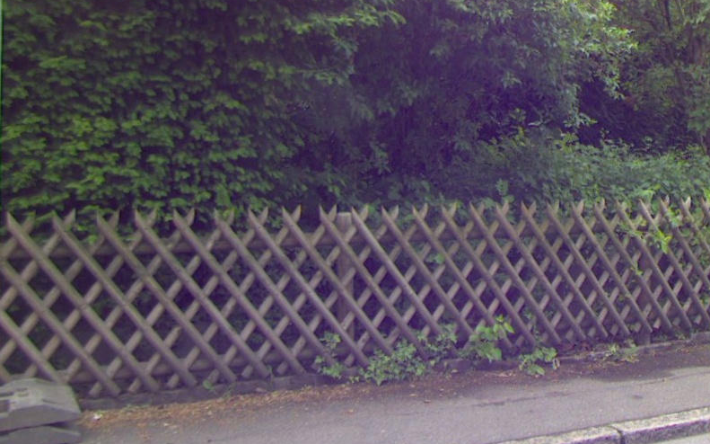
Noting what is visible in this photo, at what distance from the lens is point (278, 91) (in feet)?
19.5

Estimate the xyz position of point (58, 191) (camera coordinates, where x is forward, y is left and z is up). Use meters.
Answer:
(5.24, 1.60, 0.17)

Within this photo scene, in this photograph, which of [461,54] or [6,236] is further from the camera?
[461,54]

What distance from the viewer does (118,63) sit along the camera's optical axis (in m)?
5.25

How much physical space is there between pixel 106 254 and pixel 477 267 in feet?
7.61

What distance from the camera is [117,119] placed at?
5193 millimetres

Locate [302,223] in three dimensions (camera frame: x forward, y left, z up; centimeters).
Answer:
(640, 35, 0)

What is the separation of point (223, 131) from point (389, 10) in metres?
1.25

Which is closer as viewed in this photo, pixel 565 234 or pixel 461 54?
pixel 461 54

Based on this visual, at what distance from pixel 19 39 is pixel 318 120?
1.96 metres

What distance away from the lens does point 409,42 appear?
6.48 m

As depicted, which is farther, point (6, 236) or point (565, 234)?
point (565, 234)

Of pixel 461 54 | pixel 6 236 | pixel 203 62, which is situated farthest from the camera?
pixel 461 54

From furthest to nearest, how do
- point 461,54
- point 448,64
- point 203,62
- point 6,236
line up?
point 448,64, point 461,54, point 203,62, point 6,236

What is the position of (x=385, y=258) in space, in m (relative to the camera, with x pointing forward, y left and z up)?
(5.82, -0.21, -0.22)

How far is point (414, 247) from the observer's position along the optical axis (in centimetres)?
587

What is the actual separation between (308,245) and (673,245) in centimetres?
281

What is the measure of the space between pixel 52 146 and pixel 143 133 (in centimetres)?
46

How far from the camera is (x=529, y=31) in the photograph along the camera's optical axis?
233 inches

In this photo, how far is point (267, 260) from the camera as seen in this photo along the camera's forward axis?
6170mm

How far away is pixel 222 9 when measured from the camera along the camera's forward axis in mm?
5360

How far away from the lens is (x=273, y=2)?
519 cm

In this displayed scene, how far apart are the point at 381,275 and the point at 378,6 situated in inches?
77.8
